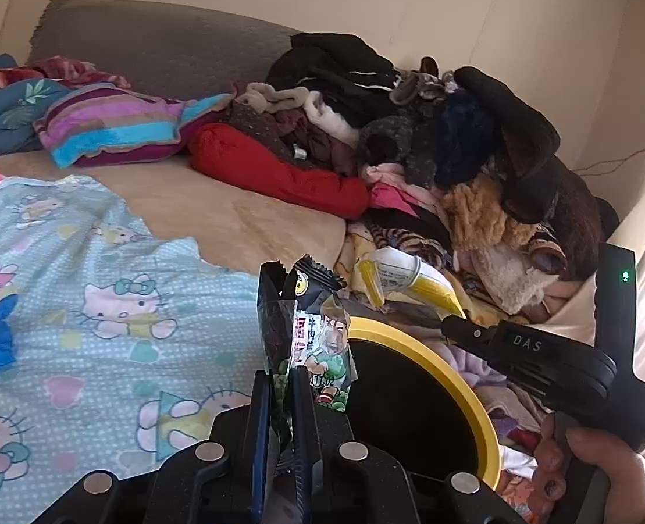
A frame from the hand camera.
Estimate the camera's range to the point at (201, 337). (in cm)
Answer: 34.8 cm
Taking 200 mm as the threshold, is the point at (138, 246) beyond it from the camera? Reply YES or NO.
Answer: YES
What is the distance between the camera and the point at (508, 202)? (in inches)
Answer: 34.4 in
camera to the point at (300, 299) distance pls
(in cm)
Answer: 13.6 cm
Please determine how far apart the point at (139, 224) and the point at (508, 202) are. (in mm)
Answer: 879 mm
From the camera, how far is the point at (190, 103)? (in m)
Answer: 0.961 m
